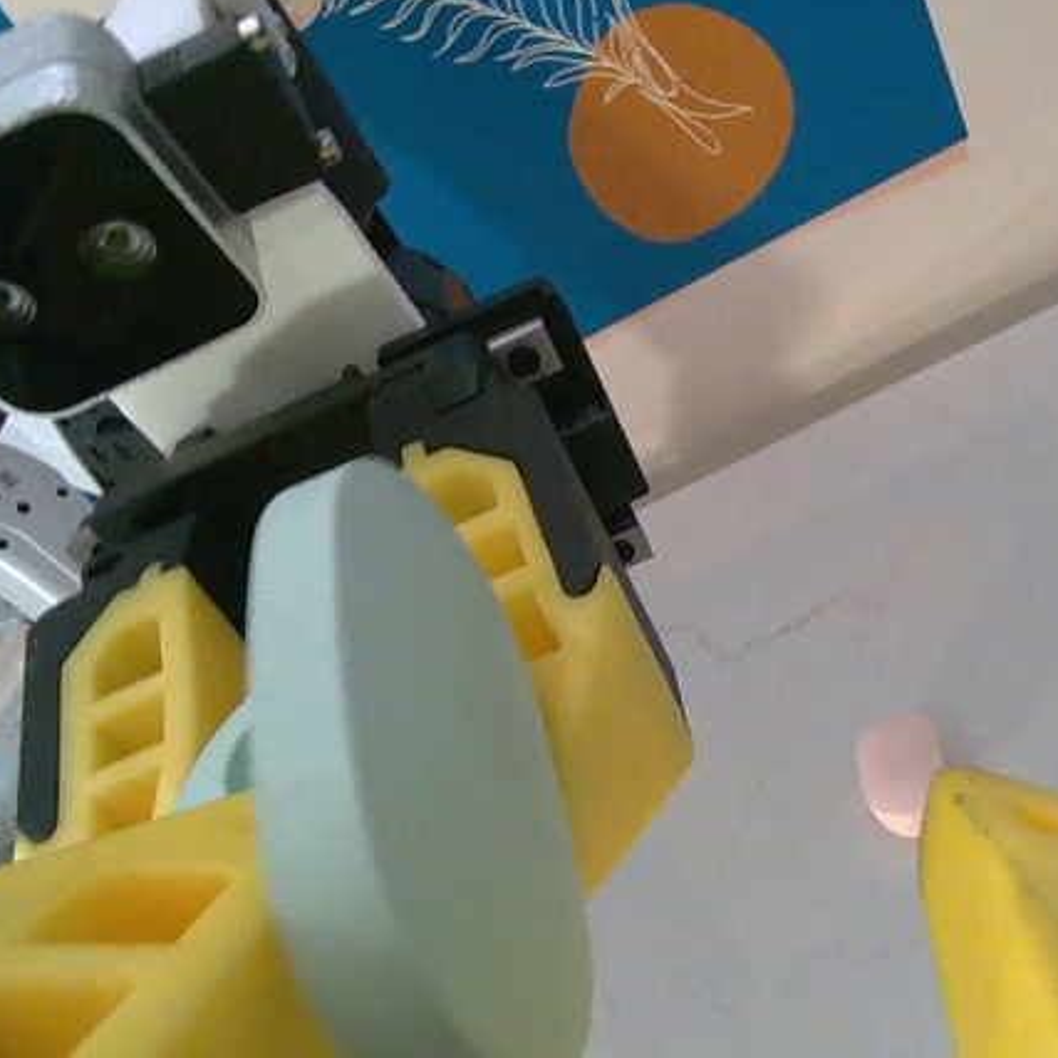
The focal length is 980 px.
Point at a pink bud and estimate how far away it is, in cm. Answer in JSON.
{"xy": [900, 774], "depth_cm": 45.0}
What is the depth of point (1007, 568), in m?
0.55
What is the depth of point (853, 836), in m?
0.47
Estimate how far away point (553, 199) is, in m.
0.71
